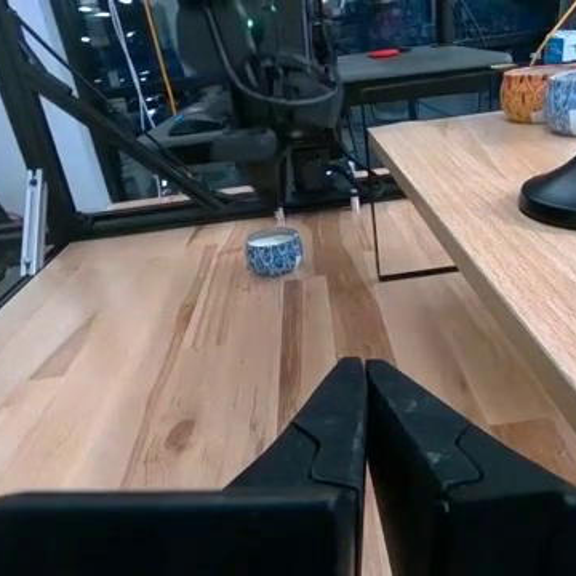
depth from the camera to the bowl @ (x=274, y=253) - 54.3 cm
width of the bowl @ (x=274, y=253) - 5.9 cm
